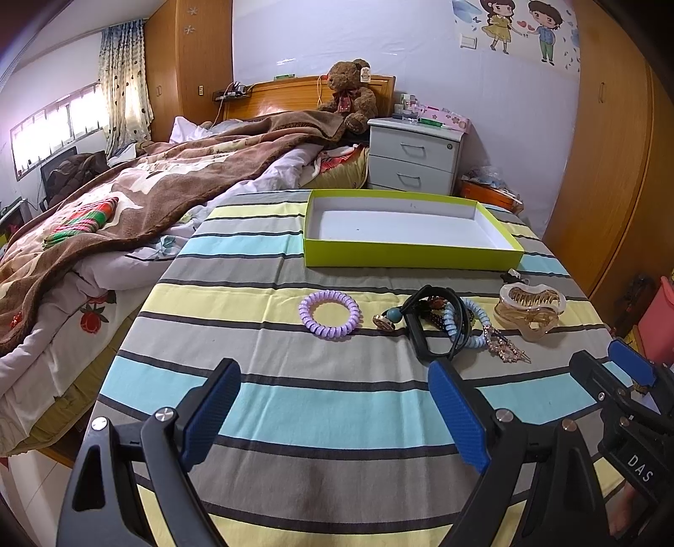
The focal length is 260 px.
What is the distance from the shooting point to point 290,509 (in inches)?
4.35

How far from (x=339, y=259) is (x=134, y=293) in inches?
17.52

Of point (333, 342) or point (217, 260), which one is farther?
point (217, 260)

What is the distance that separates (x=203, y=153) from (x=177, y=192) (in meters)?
0.661

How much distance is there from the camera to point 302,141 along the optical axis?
84.4 cm

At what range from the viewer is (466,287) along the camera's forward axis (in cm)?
25.9

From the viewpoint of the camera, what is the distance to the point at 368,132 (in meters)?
1.038

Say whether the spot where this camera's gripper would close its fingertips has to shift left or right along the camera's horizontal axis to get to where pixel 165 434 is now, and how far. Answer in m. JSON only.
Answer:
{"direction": "left", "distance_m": 0.051}

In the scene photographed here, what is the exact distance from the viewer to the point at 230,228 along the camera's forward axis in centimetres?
34.6

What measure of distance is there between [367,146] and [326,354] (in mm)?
1141

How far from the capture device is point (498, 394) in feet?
0.541

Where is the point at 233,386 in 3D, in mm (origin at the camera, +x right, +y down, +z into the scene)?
(-43, 42, 102)

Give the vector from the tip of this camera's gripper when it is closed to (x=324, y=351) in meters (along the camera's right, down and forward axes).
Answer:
(-0.007, 0.014, 0.070)

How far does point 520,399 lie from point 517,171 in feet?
4.764

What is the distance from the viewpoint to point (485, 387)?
6.73 inches

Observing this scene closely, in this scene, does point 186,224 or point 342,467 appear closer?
point 342,467

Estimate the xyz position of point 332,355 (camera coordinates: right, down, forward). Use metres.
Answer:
(-0.001, 0.051, 0.198)

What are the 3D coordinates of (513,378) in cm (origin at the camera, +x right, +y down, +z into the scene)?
(15.5, 7.6, 17.4)

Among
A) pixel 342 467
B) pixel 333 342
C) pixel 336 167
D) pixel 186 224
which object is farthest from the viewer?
pixel 336 167

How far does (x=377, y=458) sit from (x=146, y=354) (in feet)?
0.686

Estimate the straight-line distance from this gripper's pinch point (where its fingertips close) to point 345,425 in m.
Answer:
0.061

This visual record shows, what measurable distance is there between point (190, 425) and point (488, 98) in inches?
63.42

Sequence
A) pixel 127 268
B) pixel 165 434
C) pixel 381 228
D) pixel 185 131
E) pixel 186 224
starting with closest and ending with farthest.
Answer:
pixel 165 434 < pixel 381 228 < pixel 127 268 < pixel 186 224 < pixel 185 131

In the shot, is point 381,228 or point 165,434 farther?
point 381,228

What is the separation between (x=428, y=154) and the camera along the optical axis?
0.906 metres

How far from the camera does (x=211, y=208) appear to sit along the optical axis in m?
0.540

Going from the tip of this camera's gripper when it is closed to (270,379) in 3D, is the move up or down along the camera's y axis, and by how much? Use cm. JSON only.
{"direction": "down", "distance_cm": 3.2}
